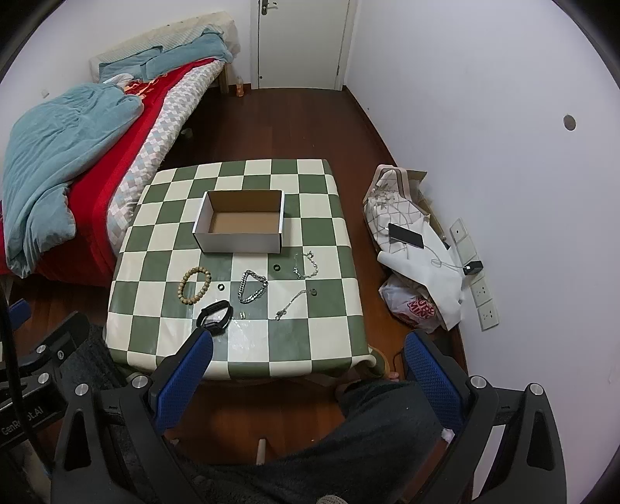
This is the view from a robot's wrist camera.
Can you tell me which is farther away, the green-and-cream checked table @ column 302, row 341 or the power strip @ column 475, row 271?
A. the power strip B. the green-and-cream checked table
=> A
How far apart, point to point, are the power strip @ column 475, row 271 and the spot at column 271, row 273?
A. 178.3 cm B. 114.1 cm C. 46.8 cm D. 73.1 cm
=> D
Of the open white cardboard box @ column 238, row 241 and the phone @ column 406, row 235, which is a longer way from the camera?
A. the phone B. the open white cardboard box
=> A
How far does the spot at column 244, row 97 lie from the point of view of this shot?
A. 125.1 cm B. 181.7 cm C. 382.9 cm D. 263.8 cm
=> B
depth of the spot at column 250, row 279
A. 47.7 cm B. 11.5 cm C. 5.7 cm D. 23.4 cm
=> A
